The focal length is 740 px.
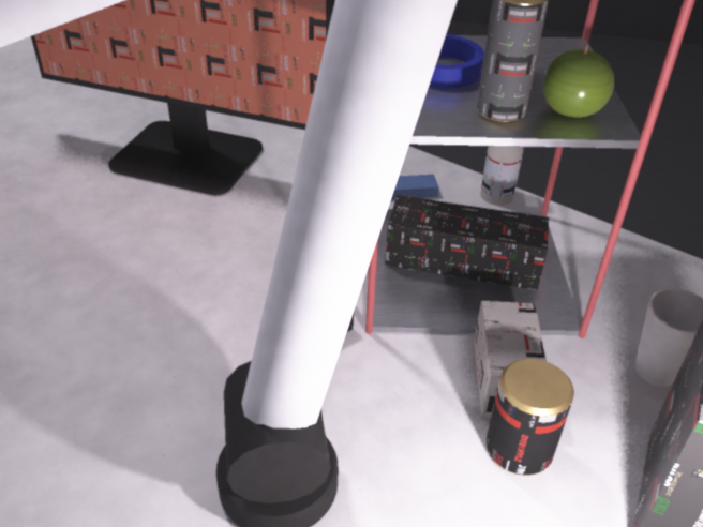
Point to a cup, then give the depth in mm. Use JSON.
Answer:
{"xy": [668, 340], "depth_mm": 841}

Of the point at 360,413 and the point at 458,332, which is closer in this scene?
the point at 360,413

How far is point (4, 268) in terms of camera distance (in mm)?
1030

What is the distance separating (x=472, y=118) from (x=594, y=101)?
0.125 meters

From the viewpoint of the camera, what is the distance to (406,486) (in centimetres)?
78.3

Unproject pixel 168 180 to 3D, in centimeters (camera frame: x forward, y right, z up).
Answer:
(118.5, -29.2, 13.3)

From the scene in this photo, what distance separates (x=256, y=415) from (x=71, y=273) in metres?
0.486

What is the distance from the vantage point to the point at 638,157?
78.0cm

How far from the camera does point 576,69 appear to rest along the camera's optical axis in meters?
0.761

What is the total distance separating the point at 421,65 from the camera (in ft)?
1.511

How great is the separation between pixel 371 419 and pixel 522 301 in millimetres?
280

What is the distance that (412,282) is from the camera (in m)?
1.016

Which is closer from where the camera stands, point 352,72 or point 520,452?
point 352,72

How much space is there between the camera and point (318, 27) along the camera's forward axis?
3.357ft

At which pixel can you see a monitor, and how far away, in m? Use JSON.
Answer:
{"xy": [196, 73], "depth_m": 1.137}

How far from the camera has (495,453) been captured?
2.613ft

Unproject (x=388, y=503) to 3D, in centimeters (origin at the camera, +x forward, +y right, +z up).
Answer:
(76.7, 3.8, -24.8)

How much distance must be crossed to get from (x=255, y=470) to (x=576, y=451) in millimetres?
366

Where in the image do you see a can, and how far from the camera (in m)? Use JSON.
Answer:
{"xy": [528, 416], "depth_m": 0.731}
